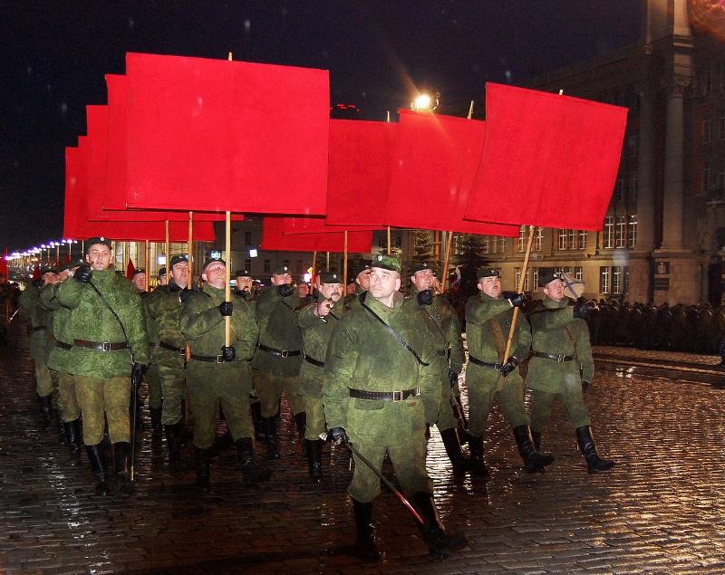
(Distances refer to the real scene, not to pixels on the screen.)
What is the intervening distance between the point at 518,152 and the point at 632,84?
168 feet

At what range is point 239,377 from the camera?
798 cm

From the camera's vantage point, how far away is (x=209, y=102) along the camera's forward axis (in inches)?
323

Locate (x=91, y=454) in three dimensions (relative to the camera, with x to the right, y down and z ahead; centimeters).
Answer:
(-220, 136, 775)

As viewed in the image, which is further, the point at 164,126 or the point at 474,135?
the point at 474,135

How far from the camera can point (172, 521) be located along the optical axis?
6.73 meters

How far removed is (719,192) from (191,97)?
46192 mm

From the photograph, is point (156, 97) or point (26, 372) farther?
point (26, 372)

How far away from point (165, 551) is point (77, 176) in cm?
891

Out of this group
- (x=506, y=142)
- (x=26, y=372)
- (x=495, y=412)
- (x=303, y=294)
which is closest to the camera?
(x=506, y=142)

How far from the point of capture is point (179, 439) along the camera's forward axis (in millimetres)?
9523

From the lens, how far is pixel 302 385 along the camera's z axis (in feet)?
29.2

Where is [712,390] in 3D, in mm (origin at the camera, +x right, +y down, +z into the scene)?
(6098, 1799, 16594)

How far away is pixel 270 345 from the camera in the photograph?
32.3ft

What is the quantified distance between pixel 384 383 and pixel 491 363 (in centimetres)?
302

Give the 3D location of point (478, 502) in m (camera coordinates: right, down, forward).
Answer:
(0.91, 1.68, 7.47)

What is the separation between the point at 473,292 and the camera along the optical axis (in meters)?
50.8

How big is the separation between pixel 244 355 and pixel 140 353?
0.85 metres

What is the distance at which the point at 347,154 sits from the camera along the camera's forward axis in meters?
11.7

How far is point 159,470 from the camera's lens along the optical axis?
8672mm

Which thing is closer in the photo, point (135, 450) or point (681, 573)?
point (681, 573)

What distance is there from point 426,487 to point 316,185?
11.3 feet

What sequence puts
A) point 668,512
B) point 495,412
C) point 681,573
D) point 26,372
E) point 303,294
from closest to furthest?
point 681,573 → point 668,512 → point 303,294 → point 495,412 → point 26,372
